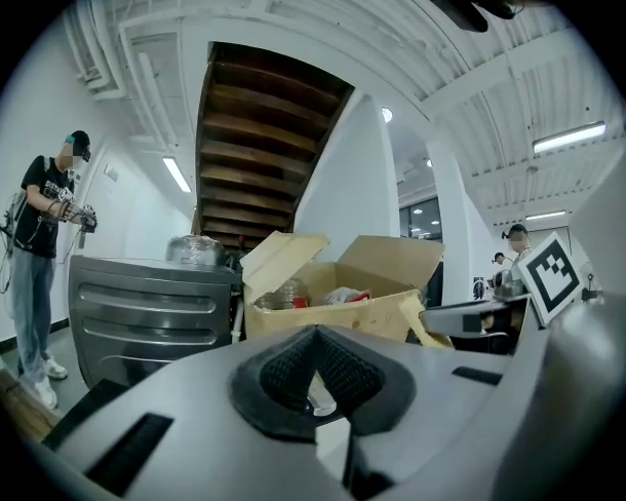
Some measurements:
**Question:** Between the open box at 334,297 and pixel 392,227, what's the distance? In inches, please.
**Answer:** 22.2 in

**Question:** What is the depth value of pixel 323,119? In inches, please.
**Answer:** 49.4 in

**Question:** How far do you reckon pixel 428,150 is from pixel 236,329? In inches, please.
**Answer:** 84.5 in

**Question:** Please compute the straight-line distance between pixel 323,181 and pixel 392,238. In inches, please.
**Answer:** 43.7 in

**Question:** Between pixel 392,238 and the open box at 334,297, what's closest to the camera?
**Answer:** the open box at 334,297

